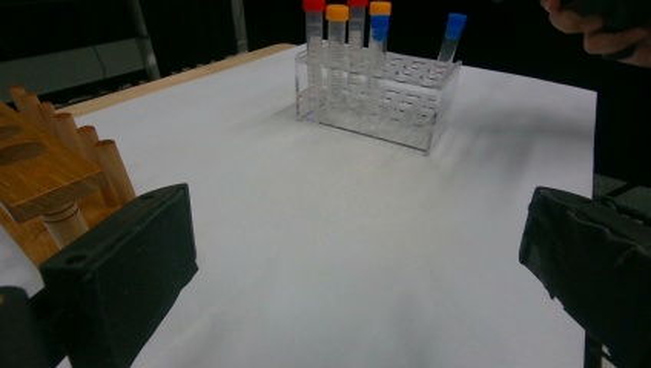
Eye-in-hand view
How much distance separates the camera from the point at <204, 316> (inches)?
about 7.2 in
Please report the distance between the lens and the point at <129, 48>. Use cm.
about 160.6 cm
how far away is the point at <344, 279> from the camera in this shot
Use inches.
about 8.1 in
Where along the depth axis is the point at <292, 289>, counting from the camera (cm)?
about 19.9 cm
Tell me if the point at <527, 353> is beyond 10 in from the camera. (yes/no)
no
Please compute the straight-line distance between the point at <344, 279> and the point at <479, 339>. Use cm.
about 7.9 cm
